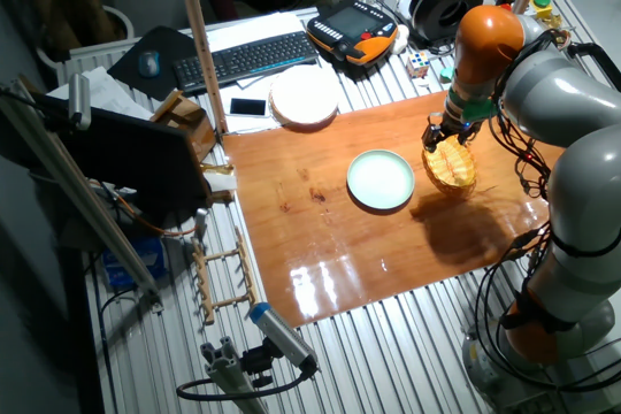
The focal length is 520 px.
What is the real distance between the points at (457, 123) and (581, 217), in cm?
52.1
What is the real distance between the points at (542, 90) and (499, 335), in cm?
46.9
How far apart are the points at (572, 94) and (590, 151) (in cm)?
13.9
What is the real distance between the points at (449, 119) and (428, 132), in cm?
6.9
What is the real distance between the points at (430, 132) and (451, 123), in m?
0.057
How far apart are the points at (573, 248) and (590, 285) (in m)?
0.087
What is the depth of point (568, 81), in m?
0.820
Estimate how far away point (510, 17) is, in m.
0.964
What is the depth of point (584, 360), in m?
0.972
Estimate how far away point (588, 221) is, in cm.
72.8
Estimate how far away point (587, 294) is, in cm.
85.9
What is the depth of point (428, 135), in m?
1.251
